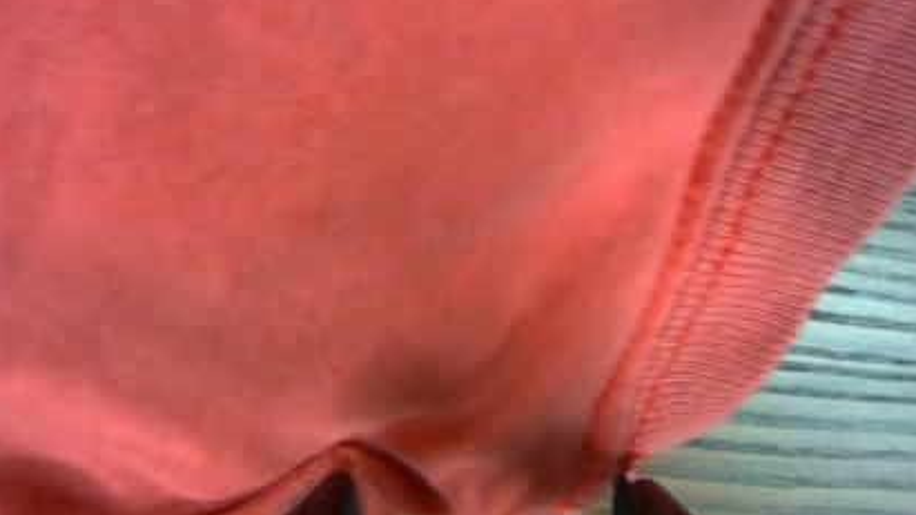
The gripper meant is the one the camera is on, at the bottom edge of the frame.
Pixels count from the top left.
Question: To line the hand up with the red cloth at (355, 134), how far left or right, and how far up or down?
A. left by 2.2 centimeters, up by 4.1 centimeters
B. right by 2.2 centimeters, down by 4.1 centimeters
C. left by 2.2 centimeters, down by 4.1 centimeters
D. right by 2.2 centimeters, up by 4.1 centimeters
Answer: A. left by 2.2 centimeters, up by 4.1 centimeters

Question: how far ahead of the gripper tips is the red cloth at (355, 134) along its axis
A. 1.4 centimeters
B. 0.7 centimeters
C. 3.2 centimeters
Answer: C. 3.2 centimeters

